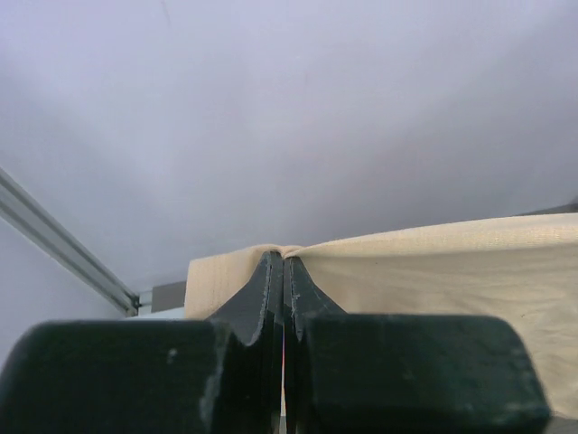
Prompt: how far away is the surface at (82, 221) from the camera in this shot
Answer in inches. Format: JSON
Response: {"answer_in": 20.0}

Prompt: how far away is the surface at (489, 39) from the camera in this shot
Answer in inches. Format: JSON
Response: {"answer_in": 15.4}

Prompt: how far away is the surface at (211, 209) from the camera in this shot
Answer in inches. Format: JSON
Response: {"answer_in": 21.2}

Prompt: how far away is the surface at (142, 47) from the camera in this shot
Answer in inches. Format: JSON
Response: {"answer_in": 13.3}

